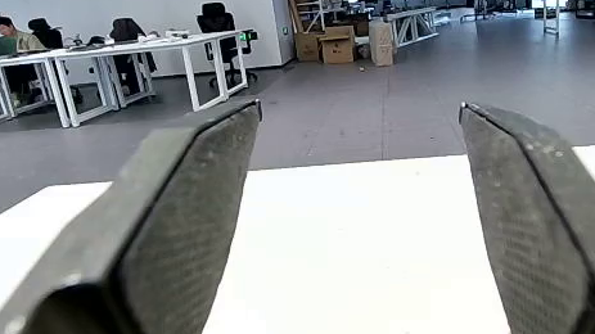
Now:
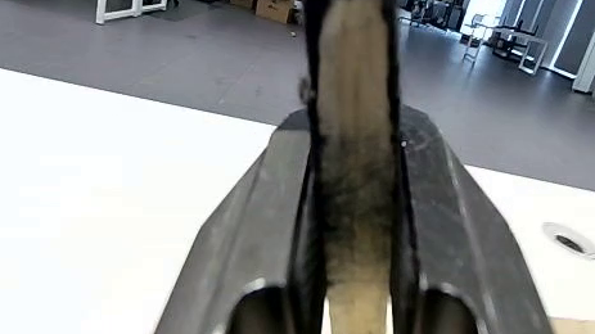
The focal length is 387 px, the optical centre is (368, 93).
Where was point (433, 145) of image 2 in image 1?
on the gripper
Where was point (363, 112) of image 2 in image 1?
moved
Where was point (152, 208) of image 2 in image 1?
hidden
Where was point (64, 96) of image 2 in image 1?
hidden
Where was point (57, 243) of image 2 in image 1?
out of view
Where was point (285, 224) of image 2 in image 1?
on the gripper
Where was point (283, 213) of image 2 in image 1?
on the gripper
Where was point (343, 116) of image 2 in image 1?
moved
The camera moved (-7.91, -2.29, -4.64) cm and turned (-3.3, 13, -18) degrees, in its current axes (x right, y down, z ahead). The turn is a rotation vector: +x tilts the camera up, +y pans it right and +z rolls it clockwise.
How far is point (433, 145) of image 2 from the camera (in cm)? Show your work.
Same point in image 1: it moves with the camera, so can't triangulate
Estimated depth ≈ 7.3 cm
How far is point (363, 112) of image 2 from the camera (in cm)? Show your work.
Same point in image 1: it moved, so can't triangulate
Estimated depth ≈ 6.2 cm
